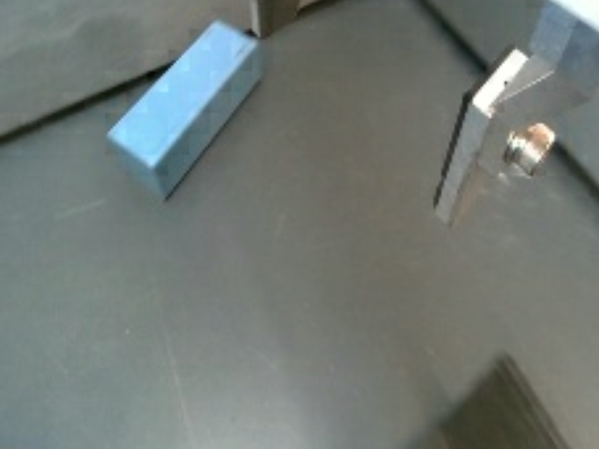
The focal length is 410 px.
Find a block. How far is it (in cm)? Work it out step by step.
Position in the image: (187, 106)
Edges: (138, 165), (243, 34)
Apparent size = √((243 - 138)² + (165 - 34)²) = 168 px
True size ≈ 10.1 cm
Distance = focal length × true size / apparent size = 410 × 10.1 / 168 = 24.6 cm
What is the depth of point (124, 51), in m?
0.294
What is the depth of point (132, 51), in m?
0.296
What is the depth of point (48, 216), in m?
0.250
